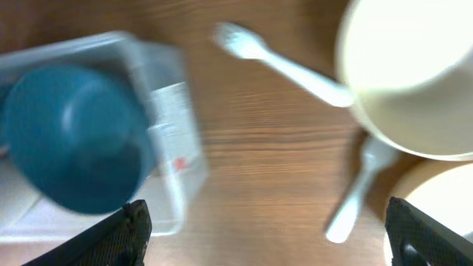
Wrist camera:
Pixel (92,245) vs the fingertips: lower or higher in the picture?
Lower.
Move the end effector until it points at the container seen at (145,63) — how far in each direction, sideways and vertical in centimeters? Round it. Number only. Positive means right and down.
[-9, -2]
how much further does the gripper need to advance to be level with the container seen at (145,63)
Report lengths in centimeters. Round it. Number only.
14
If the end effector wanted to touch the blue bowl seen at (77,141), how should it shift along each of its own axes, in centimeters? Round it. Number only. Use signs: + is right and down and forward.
[-24, 10, 23]
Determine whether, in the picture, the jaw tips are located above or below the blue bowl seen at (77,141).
Below.
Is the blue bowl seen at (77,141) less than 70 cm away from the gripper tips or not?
Yes.
